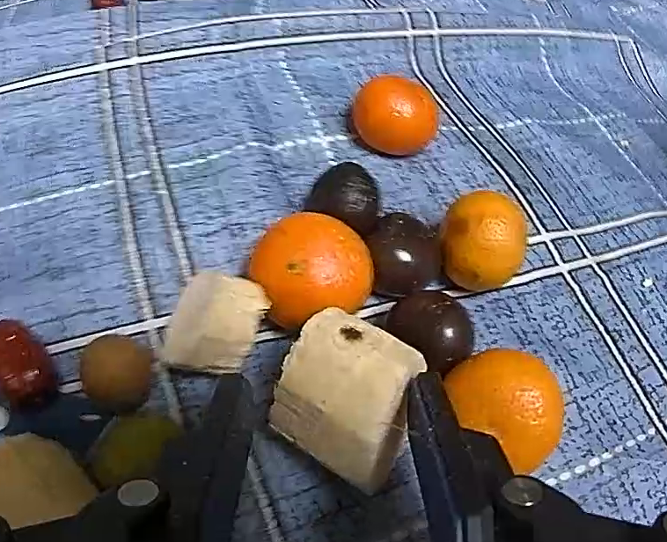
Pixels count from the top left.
Please compute the straight-line distance between pixel column 553, row 88 and the pale beige cut chunk at column 344, row 399. I need it in mm. Digits only.
243

If you measured straight from pixel column 168, row 198 to pixel column 478, row 296 with a ruler, what would you get (mm)? Digits only.
116

From the camera's point of view, is pixel column 553, row 88 or the pale beige cut chunk at column 344, row 399 farther away?
pixel column 553, row 88

Range to pixel column 368, row 353 (mm)? Digits only.
121

Guess how far pixel column 436, row 26 is from the lens. I need it in mm. Digits only.
296

Please report the distance between the lens and pixel column 168, row 198. I need it in mm. Digits only.
190

